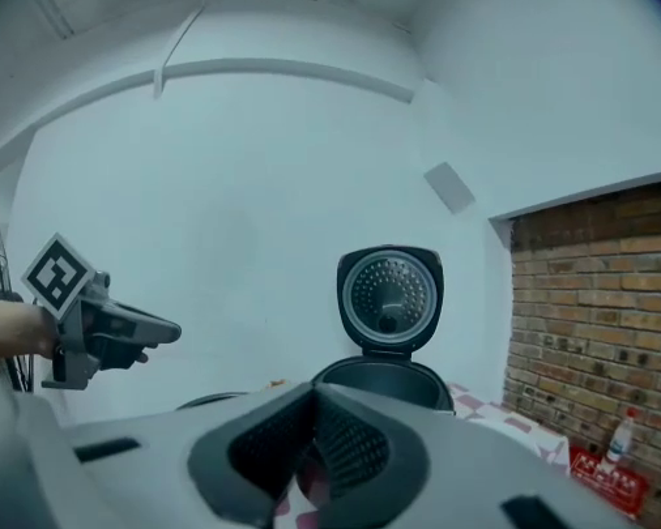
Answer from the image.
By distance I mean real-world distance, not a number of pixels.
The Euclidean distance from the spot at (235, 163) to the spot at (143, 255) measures 46 centimeters.
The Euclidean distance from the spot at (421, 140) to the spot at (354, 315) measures 93 centimeters.
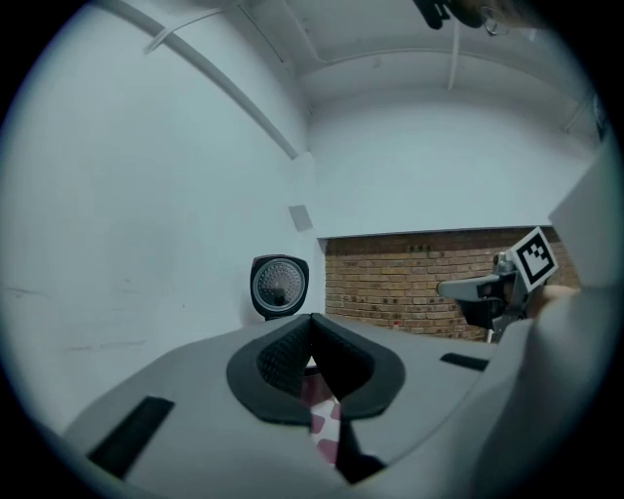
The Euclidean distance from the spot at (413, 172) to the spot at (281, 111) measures 114 centimeters.
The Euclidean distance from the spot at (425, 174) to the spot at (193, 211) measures 145 centimeters.
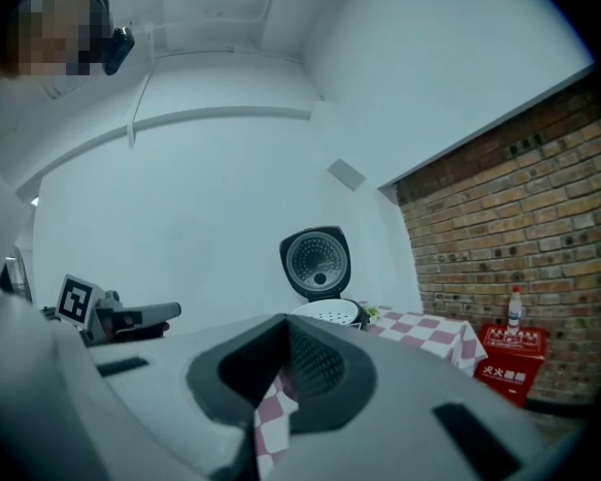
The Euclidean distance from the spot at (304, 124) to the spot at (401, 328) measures 136 centimeters.
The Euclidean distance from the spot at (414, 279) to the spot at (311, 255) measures 80 centimeters.
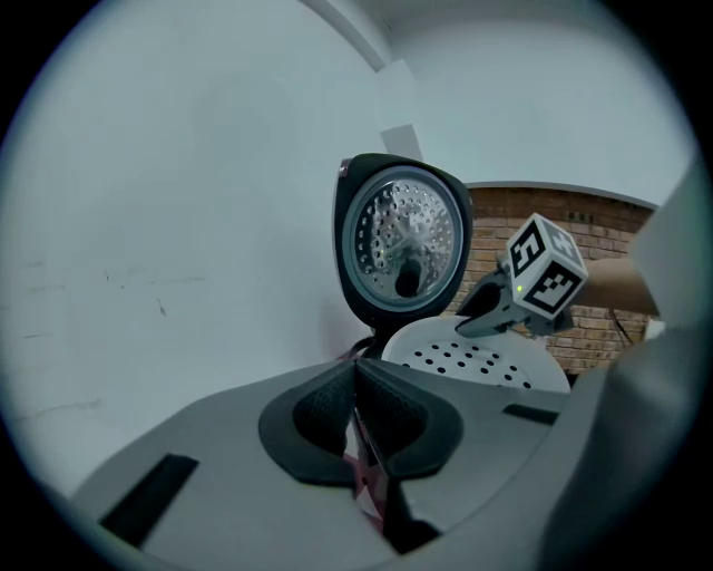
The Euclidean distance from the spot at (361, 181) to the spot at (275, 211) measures 20 centimeters.
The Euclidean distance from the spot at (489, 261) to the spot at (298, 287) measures 91 centimeters.
